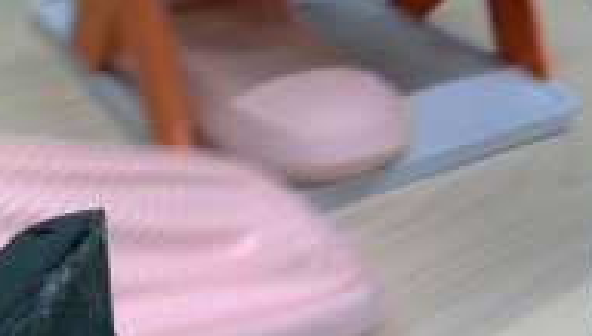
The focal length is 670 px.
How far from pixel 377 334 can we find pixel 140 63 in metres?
0.153

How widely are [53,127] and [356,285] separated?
0.188 meters

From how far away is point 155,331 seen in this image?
0.157m

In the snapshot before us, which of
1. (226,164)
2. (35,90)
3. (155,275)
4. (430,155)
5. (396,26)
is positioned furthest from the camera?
(396,26)

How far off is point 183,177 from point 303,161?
64mm

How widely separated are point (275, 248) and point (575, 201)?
17.5cm

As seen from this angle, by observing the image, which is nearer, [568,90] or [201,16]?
[201,16]

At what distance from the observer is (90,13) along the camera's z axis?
32.7 cm

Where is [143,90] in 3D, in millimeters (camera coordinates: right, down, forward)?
(-66, -33, 293)

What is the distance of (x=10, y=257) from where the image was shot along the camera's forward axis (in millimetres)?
83

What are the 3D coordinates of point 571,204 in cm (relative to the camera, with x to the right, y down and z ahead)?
(13.2, 1.8, 31.8)

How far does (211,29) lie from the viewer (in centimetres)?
34.0

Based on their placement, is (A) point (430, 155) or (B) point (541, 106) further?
(B) point (541, 106)

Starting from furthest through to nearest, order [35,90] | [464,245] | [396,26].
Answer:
1. [396,26]
2. [35,90]
3. [464,245]

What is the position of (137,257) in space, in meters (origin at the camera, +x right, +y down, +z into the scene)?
(-0.046, 0.026, 0.193)

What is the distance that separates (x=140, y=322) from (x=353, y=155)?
0.464 feet

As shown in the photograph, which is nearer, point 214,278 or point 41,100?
point 214,278

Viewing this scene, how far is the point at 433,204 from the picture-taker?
0.305 metres

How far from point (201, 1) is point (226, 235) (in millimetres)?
200

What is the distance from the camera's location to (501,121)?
0.356m

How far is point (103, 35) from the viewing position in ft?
1.059

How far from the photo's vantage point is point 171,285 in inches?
7.28

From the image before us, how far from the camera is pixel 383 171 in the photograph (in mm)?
305
